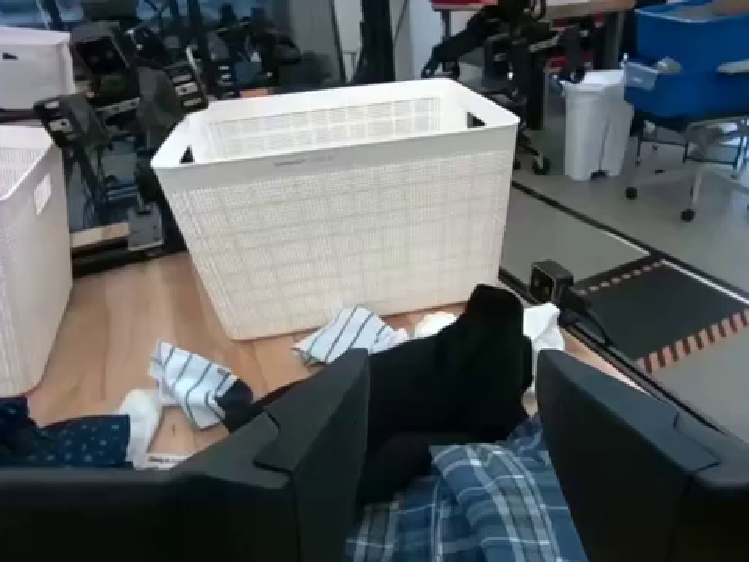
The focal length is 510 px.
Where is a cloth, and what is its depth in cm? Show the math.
Position in the image: (354, 330)
Edge pixels: (296, 344), (386, 325)
Span in the image = √((386 - 296)² + (344 - 325)²) = 92 px
Physical span ≈ 9.8 cm
Depth = focal length × physical span / span in the image = 510 × 9.8 / 92 = 54.3 cm
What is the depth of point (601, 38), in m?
3.13
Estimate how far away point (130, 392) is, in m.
0.51
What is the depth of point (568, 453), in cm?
8.9
